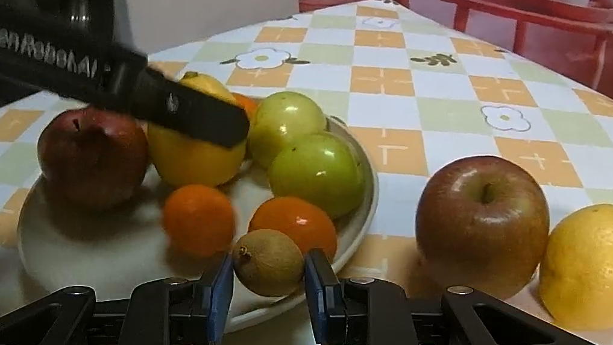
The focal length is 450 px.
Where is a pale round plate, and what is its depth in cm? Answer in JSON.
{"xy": [78, 253], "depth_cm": 22.5}
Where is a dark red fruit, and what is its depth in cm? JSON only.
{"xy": [94, 159], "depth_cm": 22.2}
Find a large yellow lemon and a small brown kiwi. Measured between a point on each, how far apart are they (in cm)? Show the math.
Large yellow lemon: pixel (193, 161), depth ~ 23.5 cm
Small brown kiwi: pixel (268, 263), depth ~ 14.3 cm
Offset in the image plane ~ 5.0 cm
Depth offset = 23.5 - 14.3 = 9.2 cm
Distance = sqrt(offset in the image plane**2 + depth offset**2) = sqrt(5.0**2 + 9.2**2) = 10.5 cm
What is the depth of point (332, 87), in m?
0.378
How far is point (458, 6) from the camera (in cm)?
76.4
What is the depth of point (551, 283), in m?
0.155
